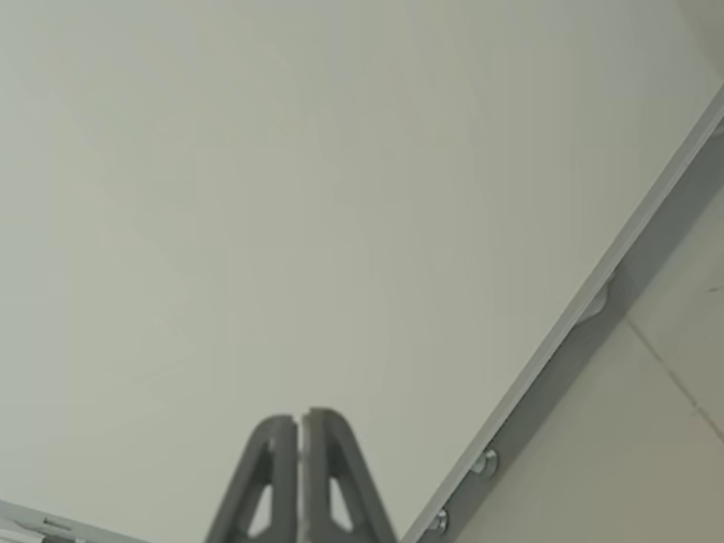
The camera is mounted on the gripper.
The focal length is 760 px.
So how far is pixel (120, 65) from pixel (425, 3) in inches? Just the number.
10.4
For the log: distance between pixel (443, 174) and pixel (391, 114) in inches? Just the number.
3.1
Please report the distance between the lens and pixel (391, 114). Use inches. Just the number.
27.3
